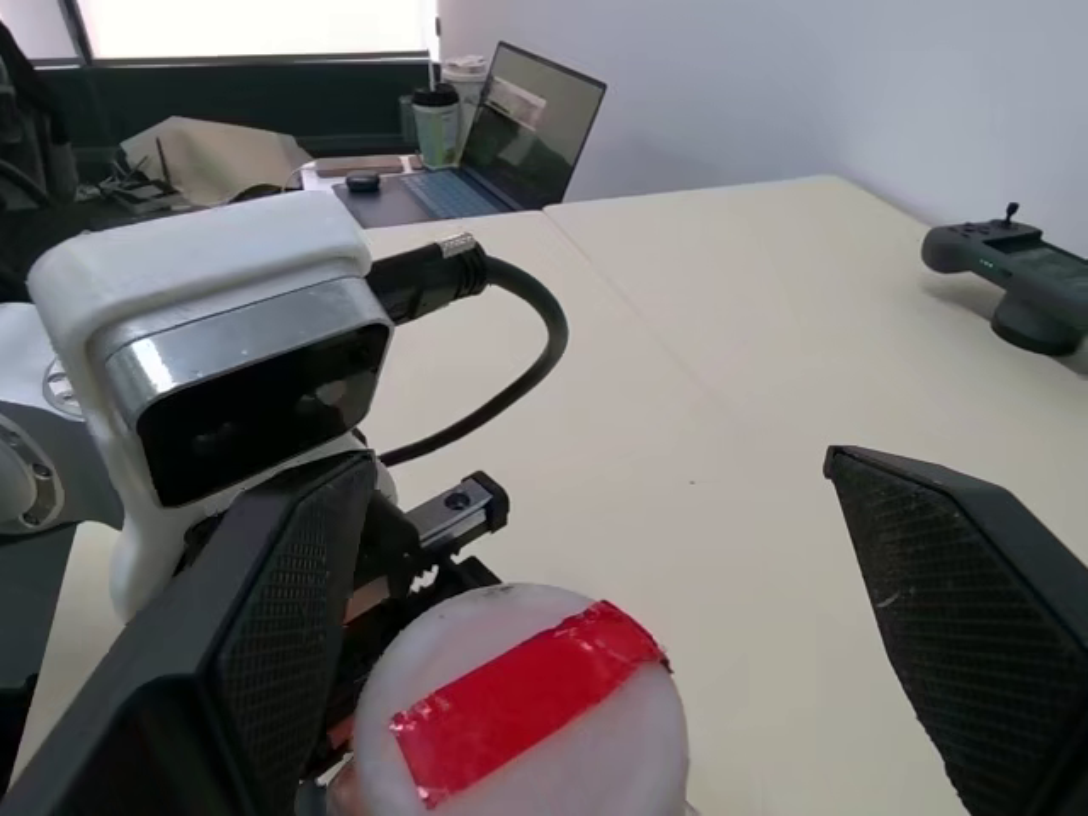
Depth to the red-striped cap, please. It's roughly 8.8 cm from the lens.
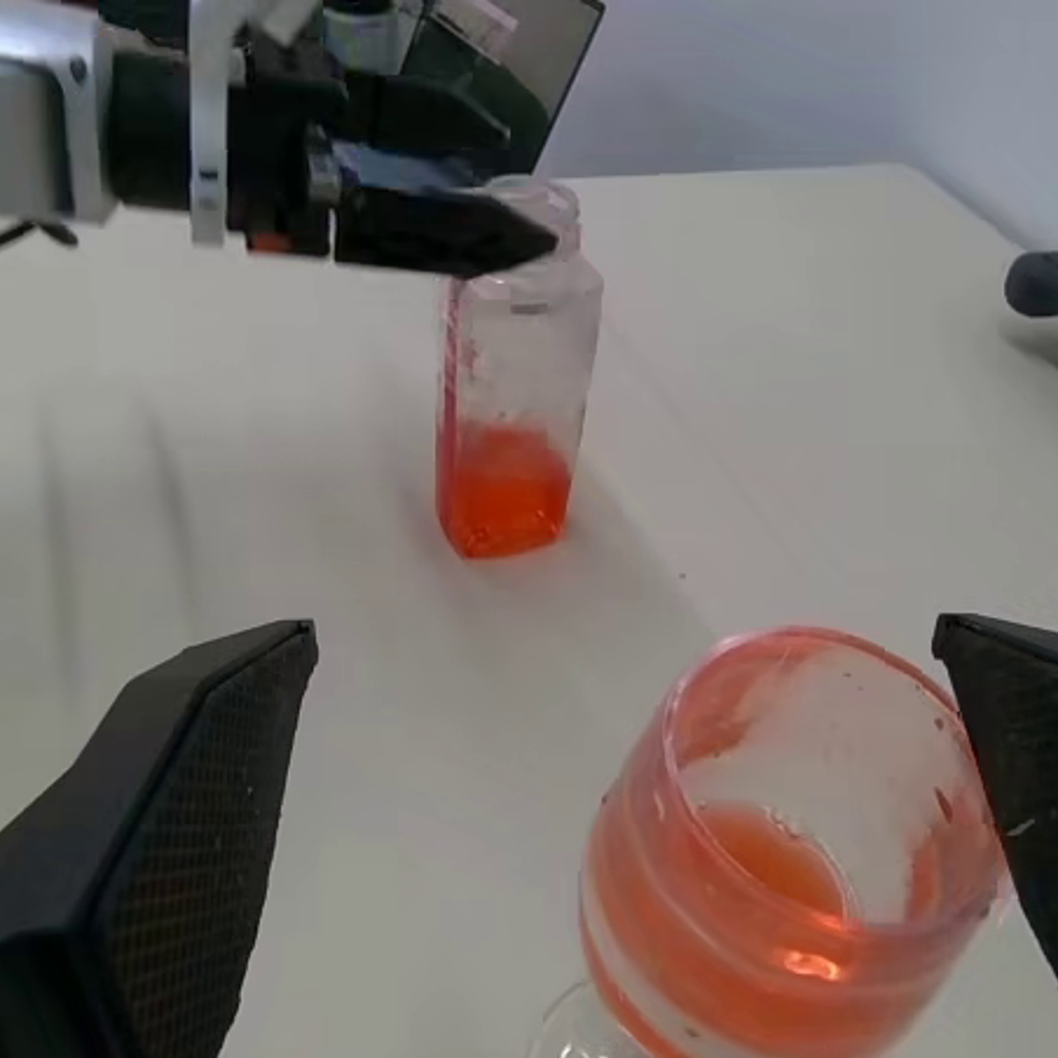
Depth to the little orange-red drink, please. It's roughly 38.7 cm from the lens.
